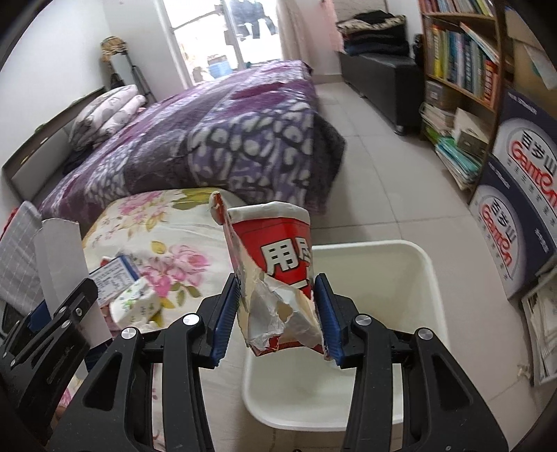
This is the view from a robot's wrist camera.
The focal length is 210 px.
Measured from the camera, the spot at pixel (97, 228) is 45.2 centimeters away.
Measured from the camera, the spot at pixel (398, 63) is 64.9 centimeters away.
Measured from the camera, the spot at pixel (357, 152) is 86.8 centimeters away.
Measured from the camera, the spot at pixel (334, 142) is 43.6 centimeters away.
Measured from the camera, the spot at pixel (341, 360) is 6.1 centimeters away.
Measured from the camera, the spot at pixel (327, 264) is 28.4 centimeters away.
